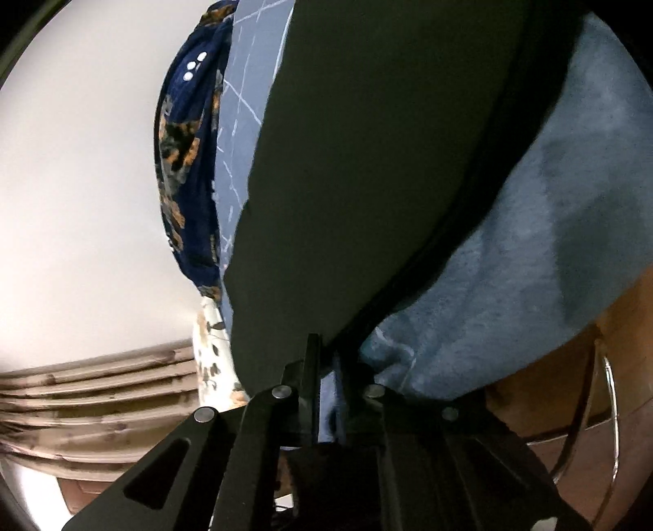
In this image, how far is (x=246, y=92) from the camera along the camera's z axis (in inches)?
7.39

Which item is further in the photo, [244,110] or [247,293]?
[247,293]

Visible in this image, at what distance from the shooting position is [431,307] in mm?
69

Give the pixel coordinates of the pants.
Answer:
(367, 163)

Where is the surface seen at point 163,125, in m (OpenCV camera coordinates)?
(-0.334, -0.314, 0.367)

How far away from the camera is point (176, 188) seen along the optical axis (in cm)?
44.7

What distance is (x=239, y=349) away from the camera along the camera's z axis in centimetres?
37.6

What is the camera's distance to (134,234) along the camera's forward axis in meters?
0.639

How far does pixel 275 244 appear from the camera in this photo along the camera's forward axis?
0.169 metres

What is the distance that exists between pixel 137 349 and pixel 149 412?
385 millimetres

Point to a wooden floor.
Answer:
(571,388)

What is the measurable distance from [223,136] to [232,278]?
232 mm

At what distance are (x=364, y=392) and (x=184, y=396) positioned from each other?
4.385ft

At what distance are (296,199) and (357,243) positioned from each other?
0.056 meters

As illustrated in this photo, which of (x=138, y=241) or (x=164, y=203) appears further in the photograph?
(x=138, y=241)

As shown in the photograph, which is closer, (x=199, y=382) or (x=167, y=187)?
(x=167, y=187)

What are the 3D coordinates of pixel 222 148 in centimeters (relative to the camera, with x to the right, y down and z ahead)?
(-16.6, -20.9, 34.4)

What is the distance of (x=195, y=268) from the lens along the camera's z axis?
644 mm

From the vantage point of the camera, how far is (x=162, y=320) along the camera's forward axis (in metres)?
1.016
